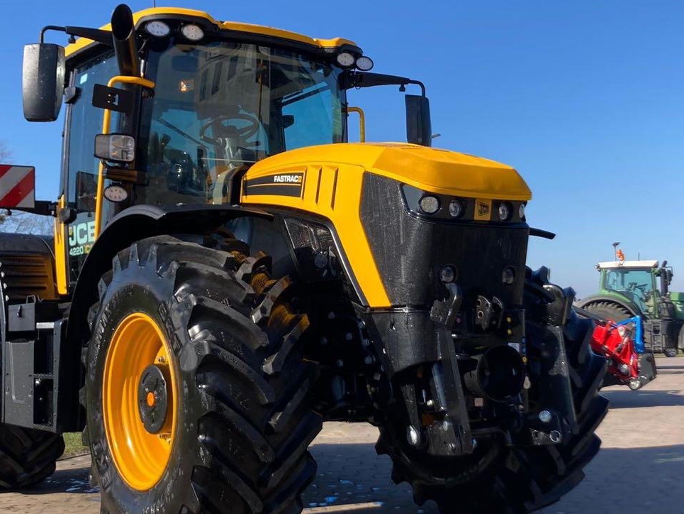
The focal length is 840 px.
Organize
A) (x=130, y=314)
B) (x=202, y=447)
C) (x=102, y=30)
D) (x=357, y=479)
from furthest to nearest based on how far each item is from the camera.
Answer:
(x=357, y=479), (x=102, y=30), (x=130, y=314), (x=202, y=447)

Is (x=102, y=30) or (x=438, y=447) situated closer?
(x=438, y=447)

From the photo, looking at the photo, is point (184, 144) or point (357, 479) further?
point (357, 479)

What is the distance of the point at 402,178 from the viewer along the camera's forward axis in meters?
4.03

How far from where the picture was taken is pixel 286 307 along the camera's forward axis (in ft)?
12.9

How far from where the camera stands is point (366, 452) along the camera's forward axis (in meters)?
8.19

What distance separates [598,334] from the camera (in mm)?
14352

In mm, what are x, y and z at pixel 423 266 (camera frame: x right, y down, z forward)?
(383, 44, 3977)

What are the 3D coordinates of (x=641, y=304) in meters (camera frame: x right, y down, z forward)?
(7.53, 1.18, 21.59)

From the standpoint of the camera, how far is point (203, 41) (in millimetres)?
5195

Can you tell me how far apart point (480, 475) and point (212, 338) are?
7.00 ft

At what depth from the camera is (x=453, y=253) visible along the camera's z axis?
4062mm

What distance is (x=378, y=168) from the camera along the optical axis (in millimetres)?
4098

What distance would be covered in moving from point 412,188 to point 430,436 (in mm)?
1158

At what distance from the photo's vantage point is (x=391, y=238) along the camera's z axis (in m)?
4.02

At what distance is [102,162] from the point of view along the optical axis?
523 centimetres

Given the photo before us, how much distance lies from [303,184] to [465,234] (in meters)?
0.91

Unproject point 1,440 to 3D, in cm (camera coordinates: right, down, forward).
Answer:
(-249, 134, 604)

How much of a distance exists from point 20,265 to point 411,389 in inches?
141

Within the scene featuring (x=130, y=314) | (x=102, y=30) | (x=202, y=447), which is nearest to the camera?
(x=202, y=447)

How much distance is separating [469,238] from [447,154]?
609 millimetres

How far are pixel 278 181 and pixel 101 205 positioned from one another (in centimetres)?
136

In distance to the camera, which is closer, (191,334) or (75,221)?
(191,334)
